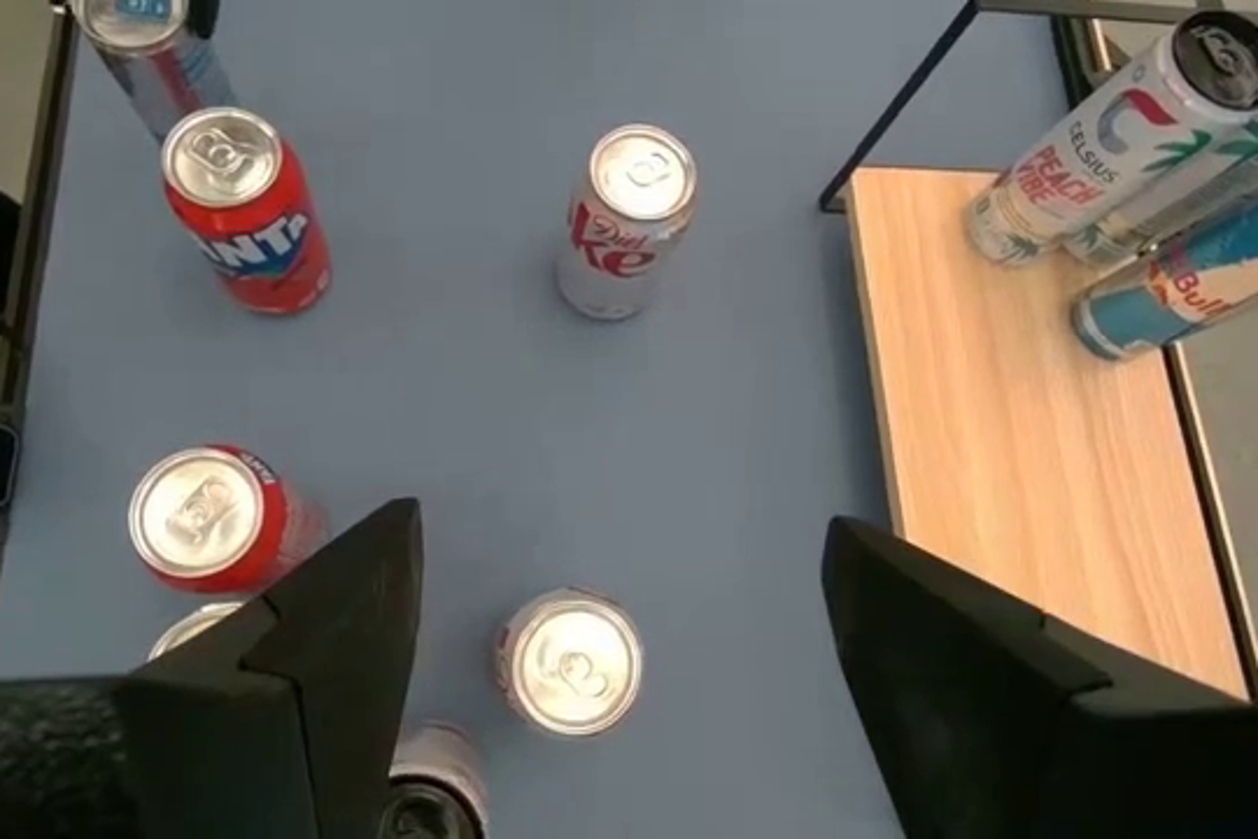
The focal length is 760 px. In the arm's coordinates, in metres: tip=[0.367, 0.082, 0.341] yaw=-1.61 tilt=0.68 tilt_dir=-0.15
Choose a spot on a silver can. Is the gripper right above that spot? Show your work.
Silver can: pixel (569, 660)
Spot straight below the gripper: (540, 629)
Offset right in the image ≈ 0.013 m
Offset up in the image ≈ -0.013 m
Image right, in the arm's axes = (cos(yaw), sin(yaw)) = (cos(-1.61), sin(-1.61)) = (-0.039, -0.999)
Image up, in the arm's axes = (-sin(yaw), cos(yaw)) = (0.999, -0.039)
Move = offset right × image right + offset up × image up = 0.013 × (-0.039, -0.999) + (-0.013) × (0.999, -0.039) = (-0.013, -0.012) m
Target = tip + move = (0.367, 0.082) + (-0.013, -0.012) = (0.354, 0.070) m
Length of the move = √((-0.013)² + (-0.012)²) = 0.018 m
Lined up (within 0.02 m)? 0.018 < 0.02, so yes
